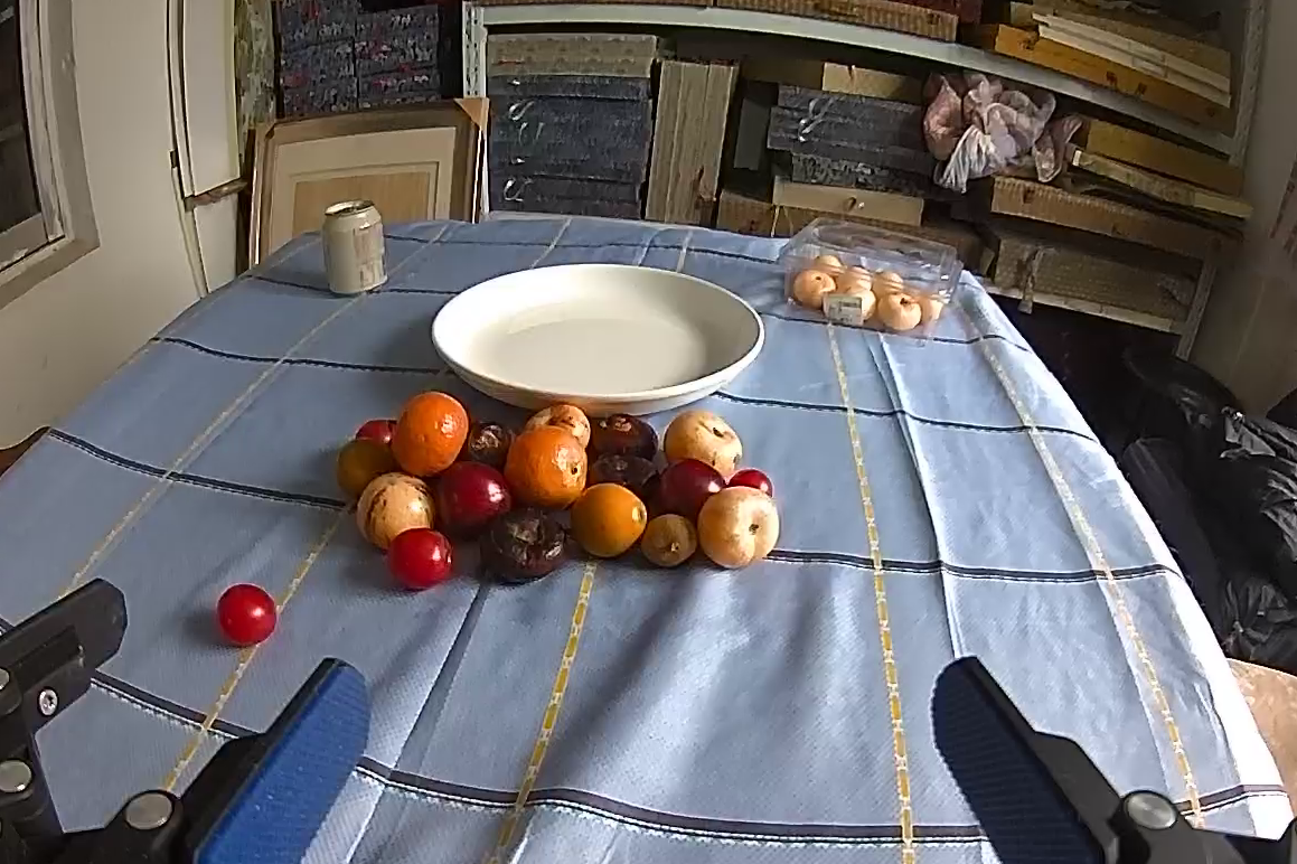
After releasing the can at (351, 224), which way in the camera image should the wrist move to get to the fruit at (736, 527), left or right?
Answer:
right
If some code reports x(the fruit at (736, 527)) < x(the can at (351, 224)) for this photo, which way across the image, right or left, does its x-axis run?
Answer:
left
